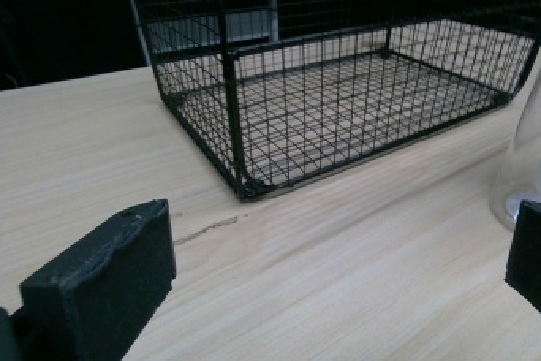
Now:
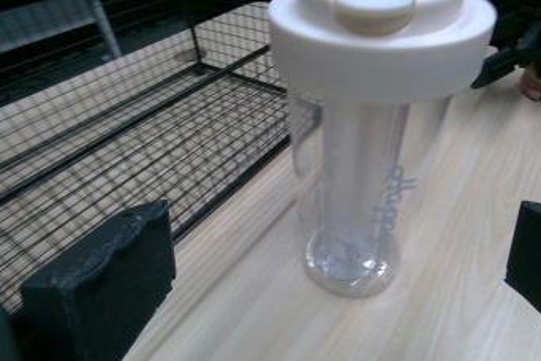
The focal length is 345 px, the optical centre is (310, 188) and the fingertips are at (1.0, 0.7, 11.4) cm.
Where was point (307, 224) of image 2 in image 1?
[503, 178]
